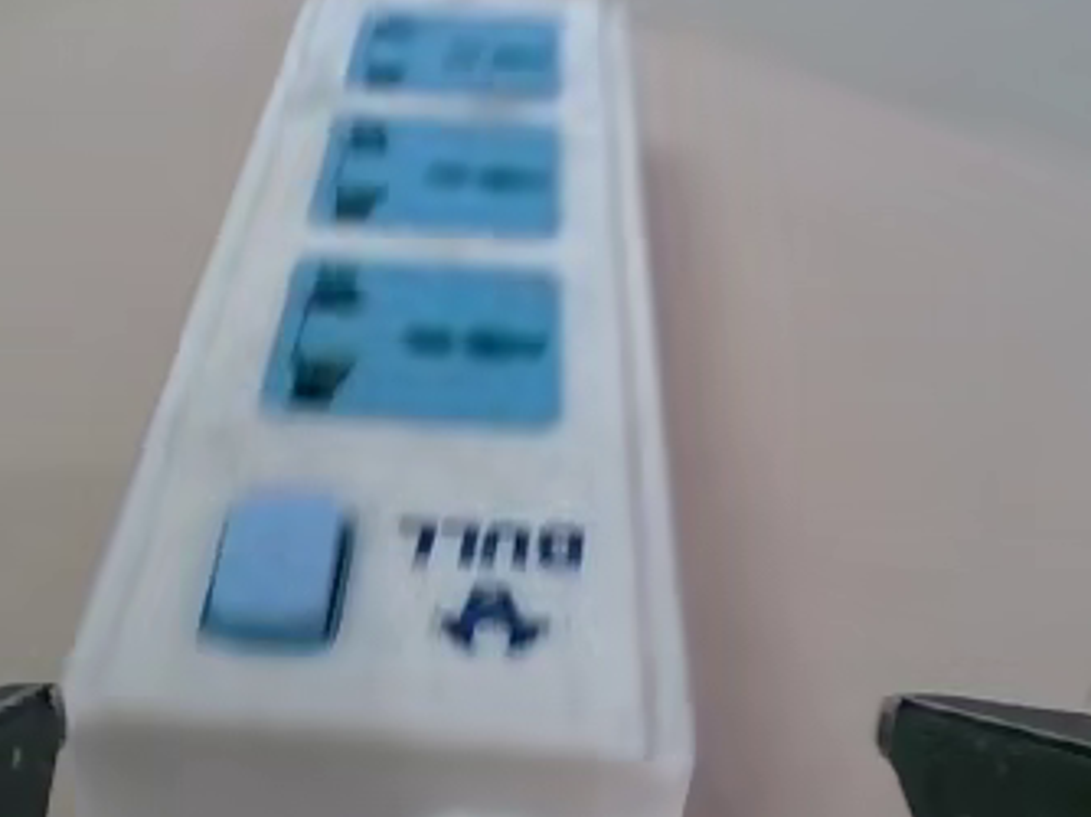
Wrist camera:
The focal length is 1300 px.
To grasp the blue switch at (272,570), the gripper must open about 1.3 centimeters.
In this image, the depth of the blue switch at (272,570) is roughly 12.8 centimeters.
